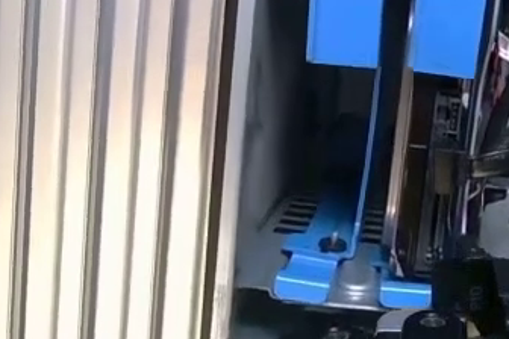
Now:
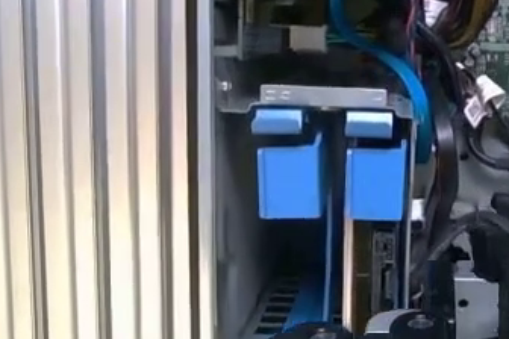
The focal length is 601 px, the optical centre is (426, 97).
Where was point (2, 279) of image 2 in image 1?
out of view
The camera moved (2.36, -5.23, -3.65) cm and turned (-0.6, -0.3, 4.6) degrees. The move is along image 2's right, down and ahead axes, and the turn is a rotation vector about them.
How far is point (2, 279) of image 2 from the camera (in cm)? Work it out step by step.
Match in image 1: out of view, so can't triangulate
Depth ≈ 36.5 cm
